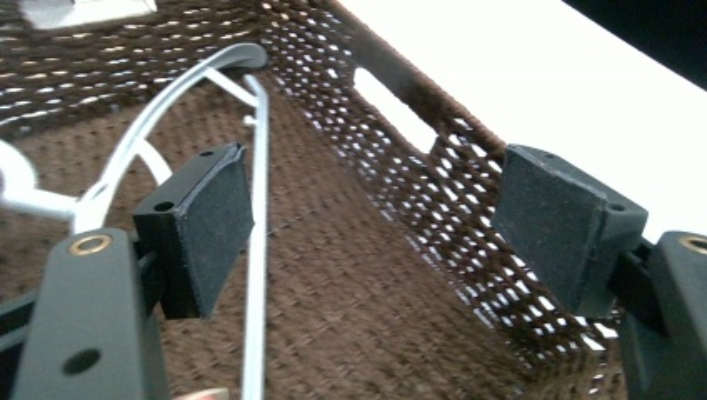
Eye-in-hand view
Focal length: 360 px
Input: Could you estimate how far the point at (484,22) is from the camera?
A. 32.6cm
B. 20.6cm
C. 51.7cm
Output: C.
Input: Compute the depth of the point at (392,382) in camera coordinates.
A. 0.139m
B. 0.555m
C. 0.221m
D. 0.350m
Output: C.
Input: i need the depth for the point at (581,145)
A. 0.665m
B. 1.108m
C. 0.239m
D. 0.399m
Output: D.
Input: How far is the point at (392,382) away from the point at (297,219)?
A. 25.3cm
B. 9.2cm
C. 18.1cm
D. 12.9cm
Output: D.
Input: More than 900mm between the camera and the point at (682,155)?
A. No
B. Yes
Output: A.
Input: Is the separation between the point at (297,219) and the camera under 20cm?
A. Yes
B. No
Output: B.
